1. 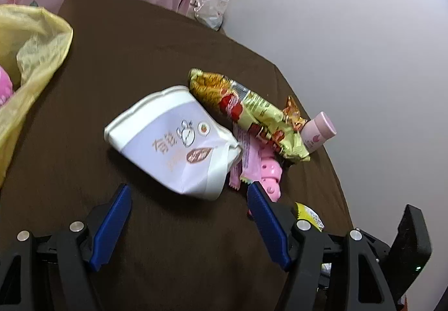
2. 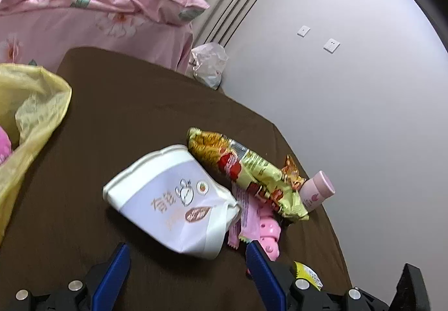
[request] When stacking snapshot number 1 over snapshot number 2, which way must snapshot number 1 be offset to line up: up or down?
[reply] down
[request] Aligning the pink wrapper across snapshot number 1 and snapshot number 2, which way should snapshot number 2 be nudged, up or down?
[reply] up
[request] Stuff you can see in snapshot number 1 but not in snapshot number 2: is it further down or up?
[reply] down
